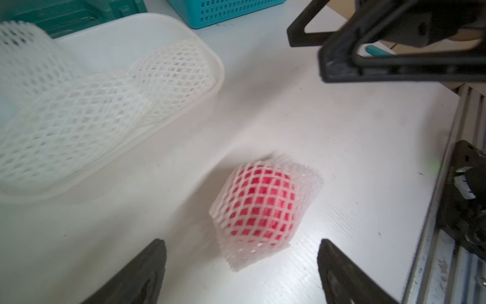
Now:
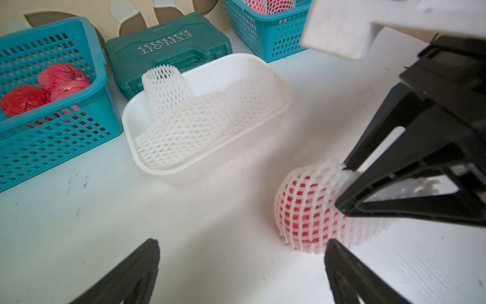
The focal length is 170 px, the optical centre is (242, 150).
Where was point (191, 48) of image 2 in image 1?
[79, 0]
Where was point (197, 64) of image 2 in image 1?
[92, 24]
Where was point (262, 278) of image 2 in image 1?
[202, 288]
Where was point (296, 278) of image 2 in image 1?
[238, 276]
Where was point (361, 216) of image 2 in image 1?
moved
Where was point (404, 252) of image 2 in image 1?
[330, 223]
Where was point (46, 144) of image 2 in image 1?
out of view
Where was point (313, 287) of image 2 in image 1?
[255, 280]
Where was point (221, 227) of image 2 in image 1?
[149, 242]
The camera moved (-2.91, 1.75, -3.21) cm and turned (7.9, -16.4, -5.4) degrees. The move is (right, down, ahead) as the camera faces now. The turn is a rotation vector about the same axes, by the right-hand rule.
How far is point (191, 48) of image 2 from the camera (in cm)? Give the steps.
Match in image 1: (79, 0)
Lens distortion: small, but non-square pixels can throw off triangulation
Depth: about 35.9 cm
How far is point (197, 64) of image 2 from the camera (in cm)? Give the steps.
Match in image 1: (92, 24)
Lens distortion: small, but non-square pixels can throw off triangulation
Depth: about 35.3 cm
